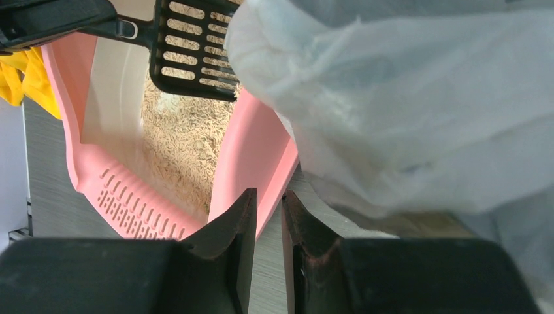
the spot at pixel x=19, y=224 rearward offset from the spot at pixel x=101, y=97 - 31.3 centimetres
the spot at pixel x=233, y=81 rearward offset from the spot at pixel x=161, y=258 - 27.5 centimetres
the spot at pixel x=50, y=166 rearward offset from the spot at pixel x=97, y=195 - 20.1 centimetres
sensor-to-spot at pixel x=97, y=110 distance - 35.0 centimetres
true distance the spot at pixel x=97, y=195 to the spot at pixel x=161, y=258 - 37.8 centimetres
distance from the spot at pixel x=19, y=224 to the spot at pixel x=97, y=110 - 54.1 centimetres
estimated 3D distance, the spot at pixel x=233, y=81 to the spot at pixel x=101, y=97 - 17.8 centimetres
